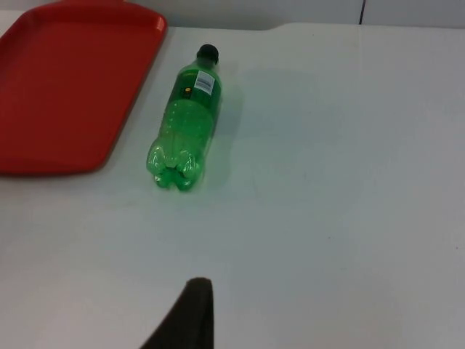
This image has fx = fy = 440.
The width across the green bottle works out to 6 centimeters.
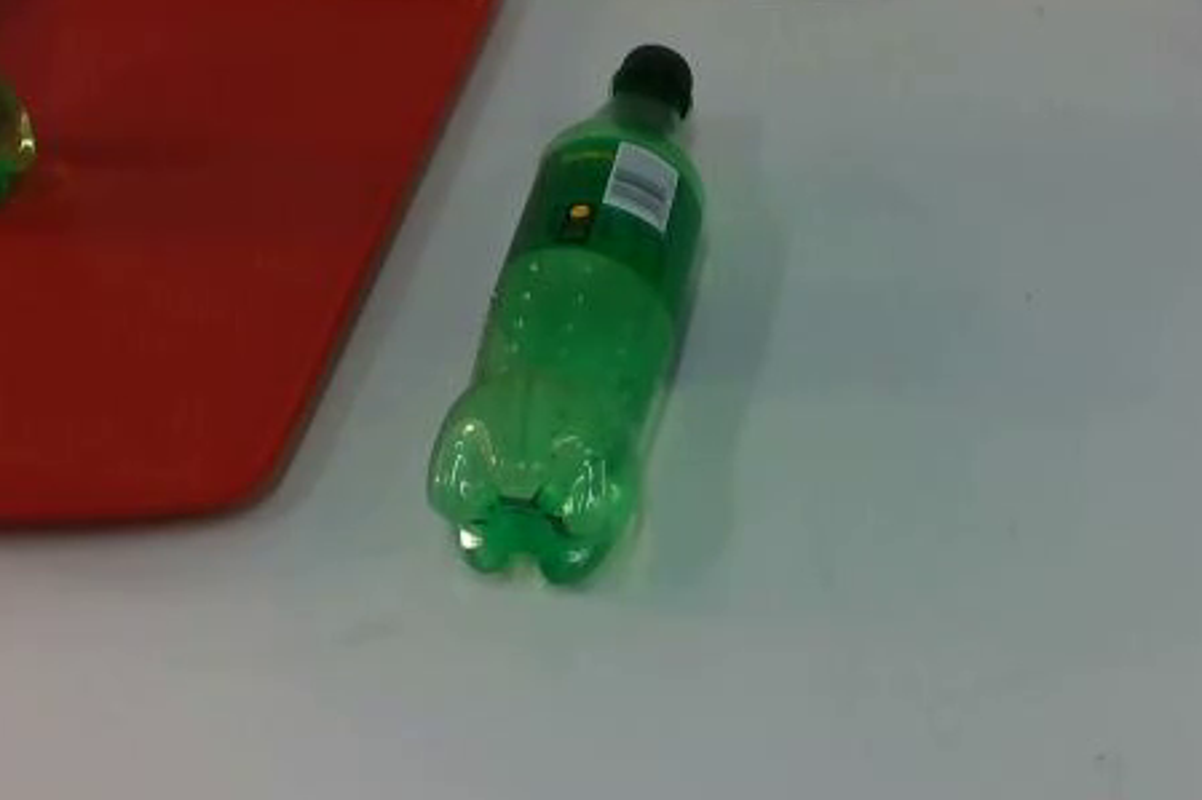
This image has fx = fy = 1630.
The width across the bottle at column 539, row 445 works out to 6 centimeters.
